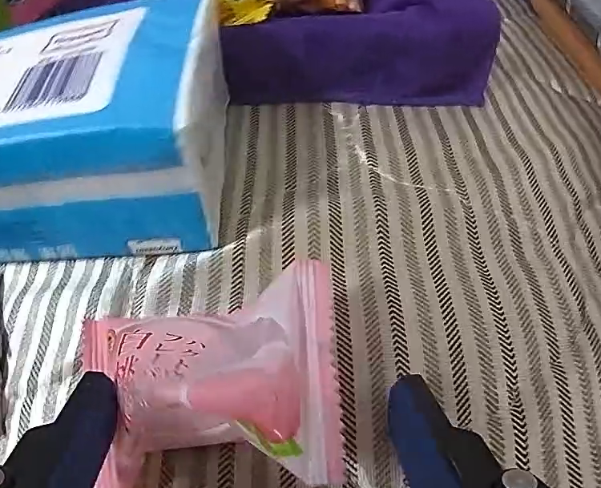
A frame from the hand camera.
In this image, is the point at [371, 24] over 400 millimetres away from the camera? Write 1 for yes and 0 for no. 0
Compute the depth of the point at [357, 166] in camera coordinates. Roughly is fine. roughly 187 millimetres
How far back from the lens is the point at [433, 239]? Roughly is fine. roughly 163 millimetres
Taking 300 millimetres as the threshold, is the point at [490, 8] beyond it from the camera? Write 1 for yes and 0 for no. 0
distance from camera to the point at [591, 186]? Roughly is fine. roughly 176 millimetres
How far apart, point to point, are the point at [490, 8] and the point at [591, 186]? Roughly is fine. roughly 86 millimetres
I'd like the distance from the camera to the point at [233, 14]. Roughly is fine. roughly 200 millimetres
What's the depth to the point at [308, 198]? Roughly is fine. roughly 176 millimetres
